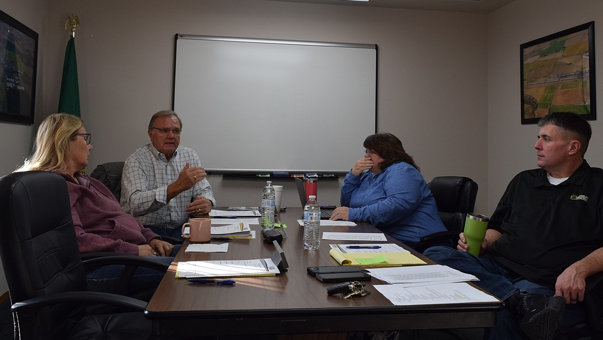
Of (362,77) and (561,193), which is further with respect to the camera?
(362,77)

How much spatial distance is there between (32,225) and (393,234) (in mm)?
1842

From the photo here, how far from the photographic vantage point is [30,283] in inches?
49.0

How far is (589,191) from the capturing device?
1.88m

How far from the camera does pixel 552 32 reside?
369 cm

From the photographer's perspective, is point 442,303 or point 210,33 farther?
point 210,33

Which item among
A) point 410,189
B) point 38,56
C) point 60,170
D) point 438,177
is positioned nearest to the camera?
point 60,170

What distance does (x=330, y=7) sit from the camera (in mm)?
4325

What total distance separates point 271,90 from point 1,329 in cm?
279

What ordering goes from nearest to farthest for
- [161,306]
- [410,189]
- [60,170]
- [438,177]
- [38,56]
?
[161,306] < [60,170] < [410,189] < [438,177] < [38,56]

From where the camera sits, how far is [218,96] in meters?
4.19

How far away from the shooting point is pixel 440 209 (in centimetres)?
297

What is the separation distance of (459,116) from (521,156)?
758 mm

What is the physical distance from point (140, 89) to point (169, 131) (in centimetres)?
137

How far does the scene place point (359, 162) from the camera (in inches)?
118

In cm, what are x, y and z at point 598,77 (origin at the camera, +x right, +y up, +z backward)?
(220, 69, -324)

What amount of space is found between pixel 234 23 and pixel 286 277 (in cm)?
343

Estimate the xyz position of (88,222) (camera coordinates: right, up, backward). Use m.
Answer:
(-0.98, -0.24, -2.03)

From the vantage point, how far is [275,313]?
101 centimetres

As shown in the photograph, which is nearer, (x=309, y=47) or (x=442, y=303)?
(x=442, y=303)

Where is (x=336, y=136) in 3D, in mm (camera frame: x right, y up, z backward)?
(343, 326, -4336)

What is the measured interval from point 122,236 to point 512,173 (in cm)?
355

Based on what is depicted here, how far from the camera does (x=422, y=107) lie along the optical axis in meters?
4.47
